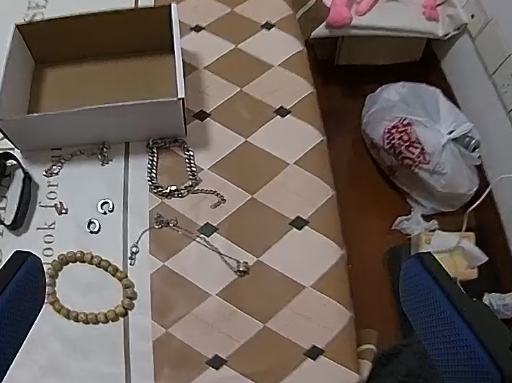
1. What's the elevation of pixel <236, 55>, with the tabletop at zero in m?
0.000 meters.
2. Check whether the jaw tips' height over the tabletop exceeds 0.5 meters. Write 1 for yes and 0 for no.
0.
